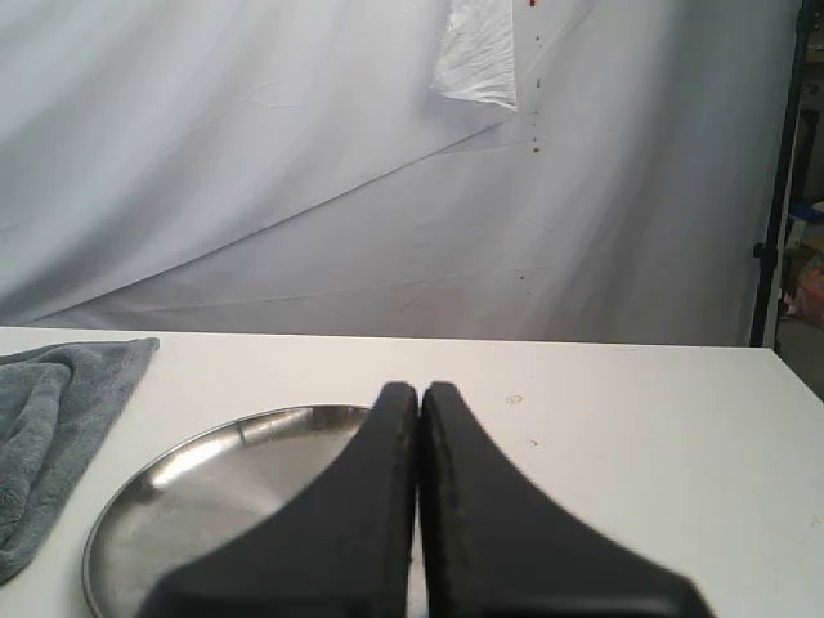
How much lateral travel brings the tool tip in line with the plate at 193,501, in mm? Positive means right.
-154
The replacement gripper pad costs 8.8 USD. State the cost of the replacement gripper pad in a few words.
8.8 USD
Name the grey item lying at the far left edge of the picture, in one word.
Cloth
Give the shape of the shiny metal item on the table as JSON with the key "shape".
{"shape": "round"}
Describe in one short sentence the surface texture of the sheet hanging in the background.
The hanging sheet is mostly smooth, with some creases and wrinkles.
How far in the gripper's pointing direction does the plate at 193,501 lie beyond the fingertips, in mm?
275
